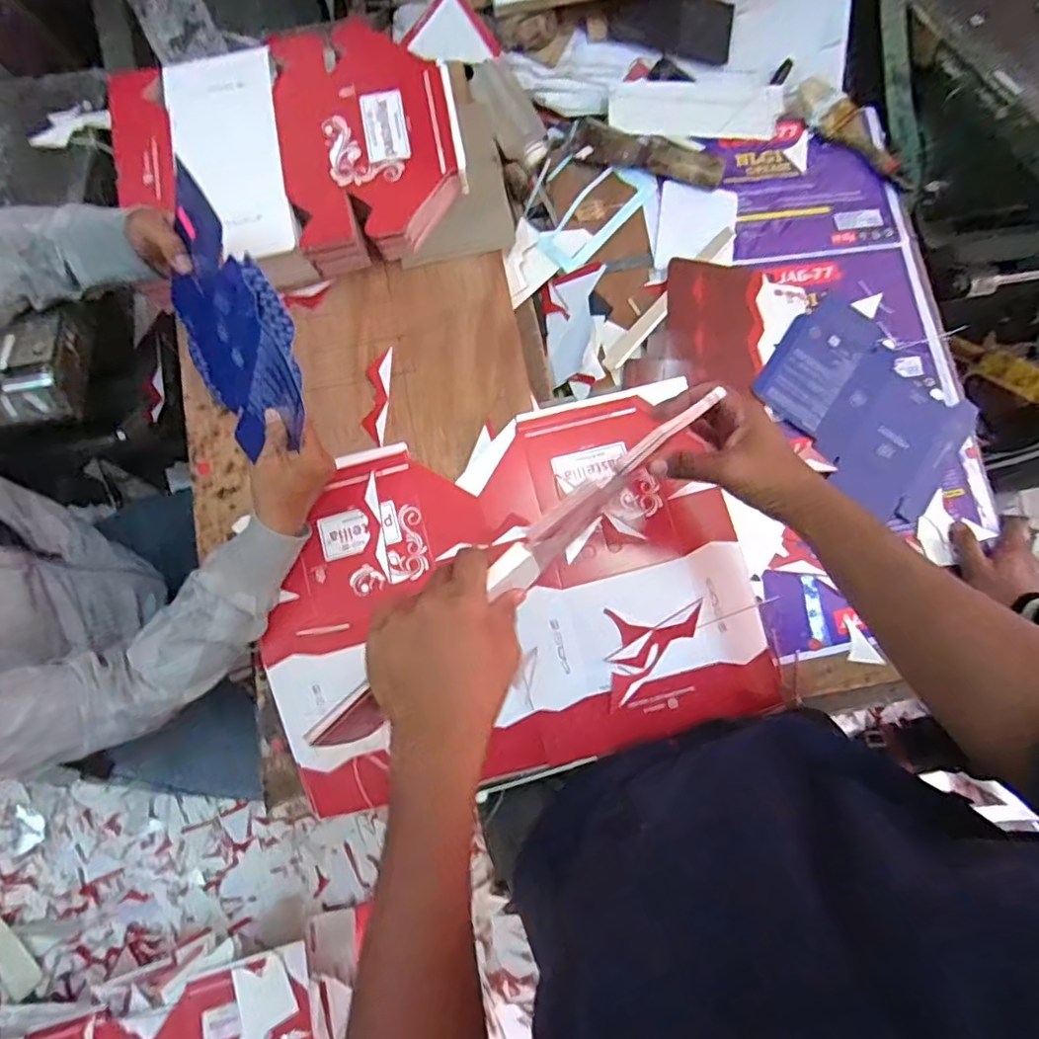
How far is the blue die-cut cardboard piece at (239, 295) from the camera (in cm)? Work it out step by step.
Edges: (175, 159), (266, 430)
Real size ≈ 28.0 cm
Size in the image = √((266 - 175)² + (430 - 159)²) = 286 px
Focal length ≈ 590 px
Distance from the camera = focal length · real size / size in the image = 590 · 28.0 / 286 = 57.8 cm
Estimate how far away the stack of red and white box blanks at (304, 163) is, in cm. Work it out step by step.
Edges: (131, 144), (463, 144)
Real size ≈ 39.7 cm
Size in the image = 463 - 131 = 332 px
Distance from the camera = focal length · real size / size in the image = 590 · 39.7 / 332 = 70.6 cm
